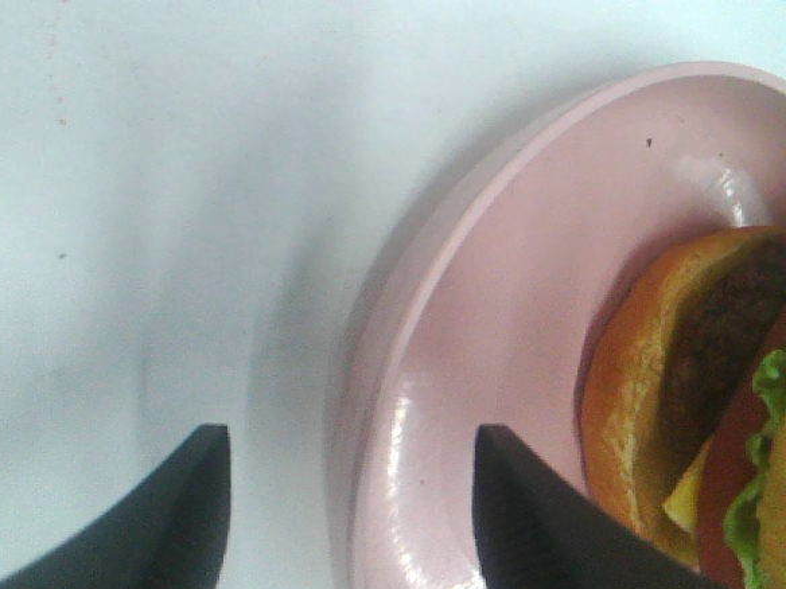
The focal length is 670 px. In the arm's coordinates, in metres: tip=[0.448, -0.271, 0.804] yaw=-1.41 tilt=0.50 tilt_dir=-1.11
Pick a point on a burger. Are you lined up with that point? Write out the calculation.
Burger: at (683, 410)
Going straight down, the gripper lands at: (259, 385)
Error right in the image ≈ 0.104 m
Error up in the image ≈ -0.011 m
Image right, in the arm's axes = (cos(yaw), sin(yaw)) = (cos(-1.41), sin(-1.41)) = (0.160, -0.987)
Image up, in the arm's axes = (-sin(yaw), cos(yaw)) = (0.987, 0.160)
Move = error right * image right + error up * image up = 0.104 * (0.160, -0.987) + (-0.011) * (0.987, 0.160) = (0.006, -0.104) m
Goal = tip + move = (0.448, -0.271) + (0.006, -0.104) = (0.454, -0.375) m
Distance to move = sqrt(0.006^2 + (-0.104)^2) = 0.104 m
Lined up (within 0.02 m)? 0.104 >= 0.02, so no
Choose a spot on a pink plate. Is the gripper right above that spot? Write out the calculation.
Pink plate: at (487, 312)
Going straight down, the gripper lands at: (259, 385)
Error right in the image ≈ 0.065 m
Error up in the image ≈ 0.013 m
Image right, in the arm's axes = (cos(yaw), sin(yaw)) = (cos(-1.41), sin(-1.41)) = (0.160, -0.987)
Image up, in the arm's axes = (-sin(yaw), cos(yaw)) = (0.987, 0.160)
Move = error right * image right + error up * image up = 0.065 * (0.160, -0.987) + 0.013 * (0.987, 0.160) = (0.023, -0.062) m
Goal = tip + move = (0.448, -0.271) + (0.023, -0.062) = (0.471, -0.333) m
Distance to move = sqrt(0.023^2 + (-0.062)^2) = 0.066 m
Lined up (within 0.02 m)? 0.066 >= 0.02, so no
